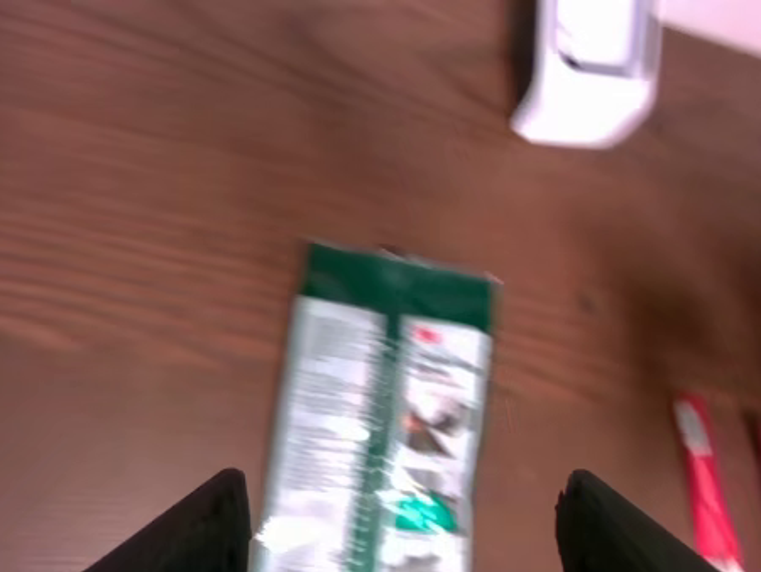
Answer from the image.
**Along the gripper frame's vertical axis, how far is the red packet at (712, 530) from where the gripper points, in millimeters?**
Move the gripper 265 millimeters down.

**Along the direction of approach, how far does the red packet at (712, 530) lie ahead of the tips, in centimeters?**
Around 22.7 centimeters to go.

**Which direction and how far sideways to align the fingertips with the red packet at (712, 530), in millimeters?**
Approximately 238 millimeters right.

